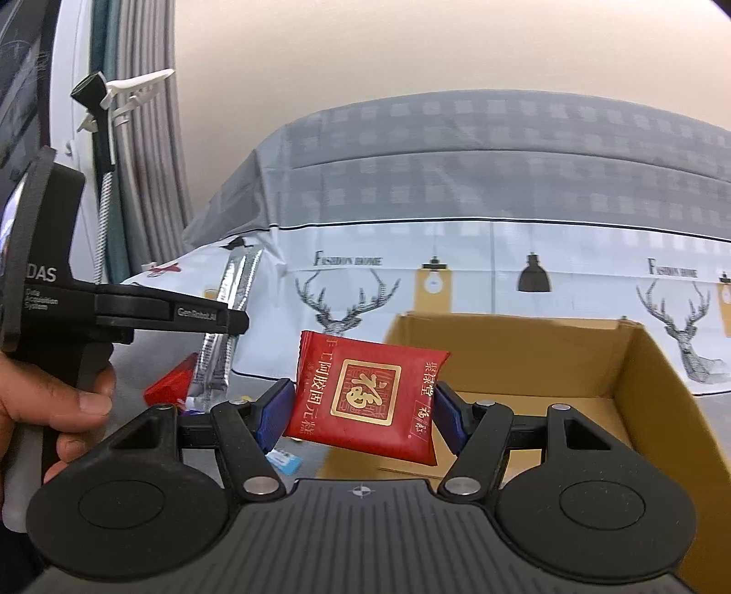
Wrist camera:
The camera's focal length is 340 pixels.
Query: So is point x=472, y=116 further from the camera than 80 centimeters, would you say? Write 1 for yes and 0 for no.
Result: 0
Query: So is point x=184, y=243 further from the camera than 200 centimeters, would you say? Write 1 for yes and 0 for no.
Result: 0
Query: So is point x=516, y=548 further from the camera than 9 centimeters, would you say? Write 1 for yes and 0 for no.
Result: 0
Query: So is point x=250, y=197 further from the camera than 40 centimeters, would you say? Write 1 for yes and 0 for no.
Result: 1
